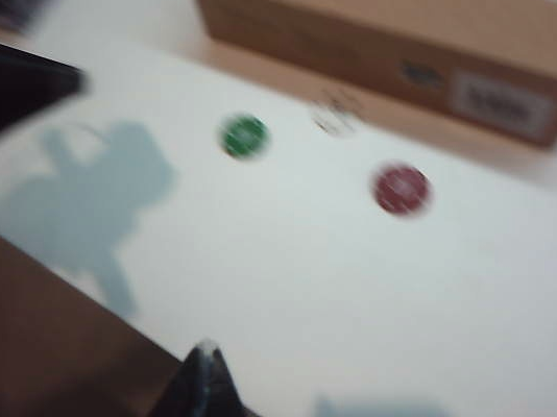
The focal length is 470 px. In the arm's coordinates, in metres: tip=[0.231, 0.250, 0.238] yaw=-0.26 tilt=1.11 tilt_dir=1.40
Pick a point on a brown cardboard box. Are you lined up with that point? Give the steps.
Brown cardboard box: pixel (481, 54)
Spot straight below the gripper: below the picture
Error right in the picture ≈ 0.124 m
Error up in the picture ≈ 0.199 m
Picture right, in the arm's axes = (cos(yaw), sin(yaw)) = (cos(-0.26), sin(-0.26)) = (0.966, -0.257)
Picture up, in the arm's axes = (-sin(yaw), cos(yaw)) = (0.257, 0.966)
Move = error right * picture right + error up * picture up = 0.124 * (0.966, -0.257) + 0.199 * (0.257, 0.966) = (0.171, 0.160) m
New position = tip + move = (0.231, 0.250) + (0.171, 0.160) = (0.402, 0.410) m
Length of the move = sqrt(0.171^2 + 0.160^2) = 0.234 m
Lined up (within 0.02 m)? 0.234 >= 0.02, so no
